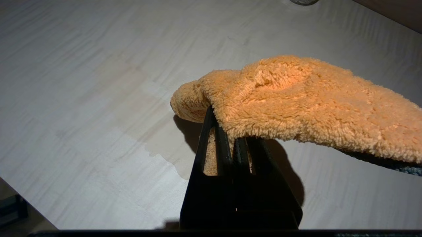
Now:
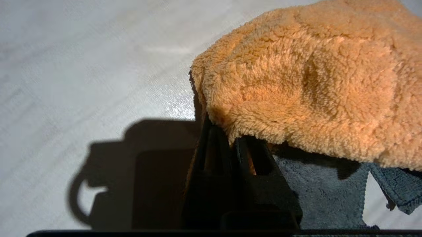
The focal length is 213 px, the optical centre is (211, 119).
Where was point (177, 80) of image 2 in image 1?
[139, 128]
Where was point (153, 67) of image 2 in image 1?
[127, 125]
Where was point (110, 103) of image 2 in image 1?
[109, 146]
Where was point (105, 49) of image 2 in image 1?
[104, 122]
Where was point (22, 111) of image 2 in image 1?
[71, 158]
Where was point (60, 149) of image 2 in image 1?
[89, 172]
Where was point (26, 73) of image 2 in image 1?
[71, 141]
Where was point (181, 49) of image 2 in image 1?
[140, 114]
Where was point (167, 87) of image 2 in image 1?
[135, 133]
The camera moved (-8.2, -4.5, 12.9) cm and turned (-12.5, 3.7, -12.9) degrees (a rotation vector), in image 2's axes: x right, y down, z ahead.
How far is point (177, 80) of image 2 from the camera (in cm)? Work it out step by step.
Match in image 1: (139, 128)
Lens distortion: small
Without the rotation = (139, 128) rotated by (12.5, -3.7, 12.9) degrees = (127, 62)
Disparity in x = 127 - 177 = -50 px
Pixels from centre = 127 - 211 = -84 px
Depth = (focal length * move right - pixels from centre * move ahead) / disparity = (213 * (-8.2) - (-84) * 12.9) / (-50) = (-1746.6 - (-1083.6)) / (-50) = -663 / (-50) = 13.3 cm
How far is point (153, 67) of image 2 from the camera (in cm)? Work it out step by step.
Match in image 1: (127, 125)
Lens distortion: small
Without the rotation = (127, 125) rotated by (12.5, -3.7, 12.9) degrees = (114, 56)
Disparity in x = 114 - 153 = -39 px
Pixels from centre = 114 - 211 = -97 px
Depth = (focal length * move right - pixels from centre * move ahead) / disparity = (213 * (-8.2) - (-97) * 12.9) / (-39) = (-1746.6 - (-1251.3)) / (-39) = -495.3 / (-39) = 12.7 cm
